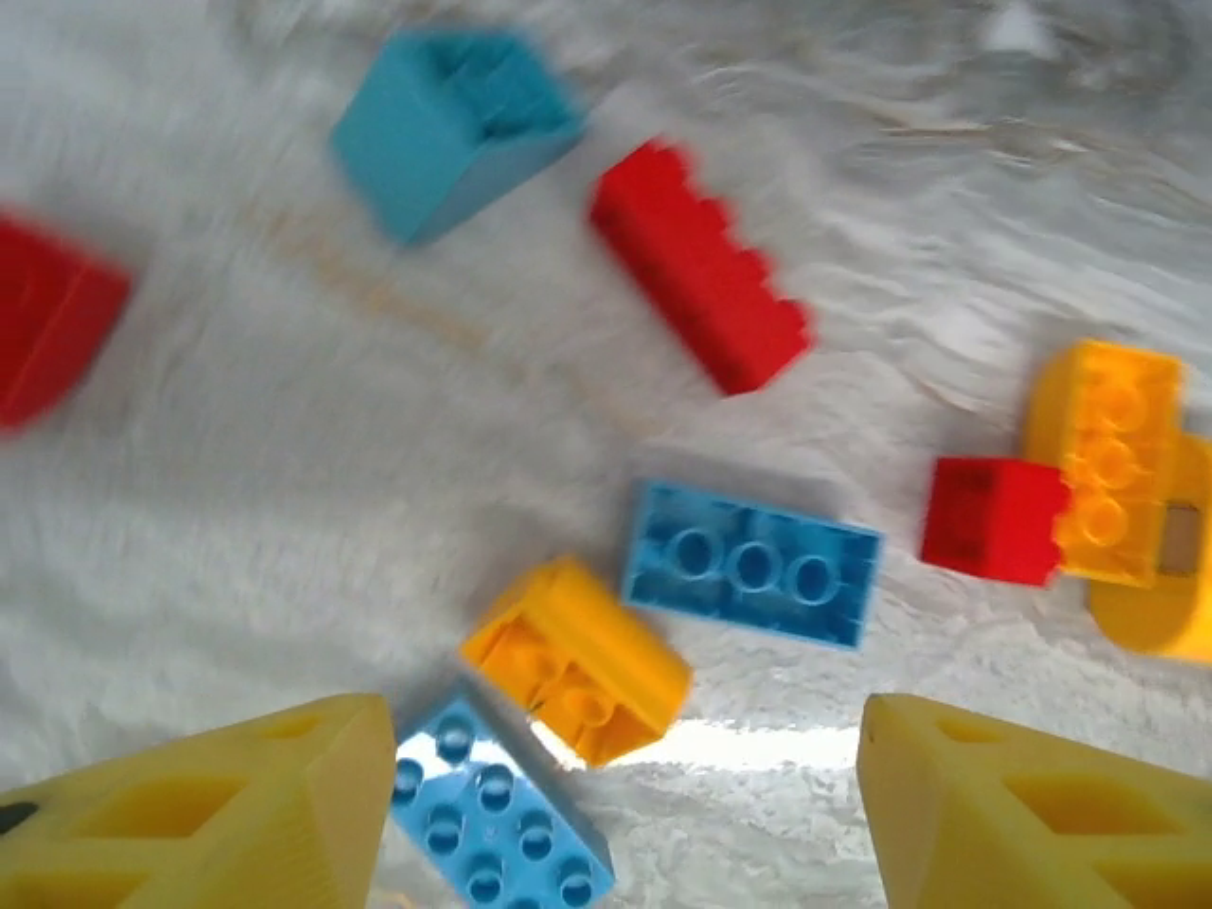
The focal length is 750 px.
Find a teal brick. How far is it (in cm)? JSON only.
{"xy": [457, 131], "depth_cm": 16.2}
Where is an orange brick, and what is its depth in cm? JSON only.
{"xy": [580, 658], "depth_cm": 17.0}
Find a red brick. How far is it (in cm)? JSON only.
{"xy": [699, 294], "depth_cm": 17.7}
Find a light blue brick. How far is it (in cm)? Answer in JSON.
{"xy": [495, 826], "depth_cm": 18.4}
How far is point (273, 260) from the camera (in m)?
0.193
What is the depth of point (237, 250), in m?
0.192
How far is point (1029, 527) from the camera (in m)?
0.188
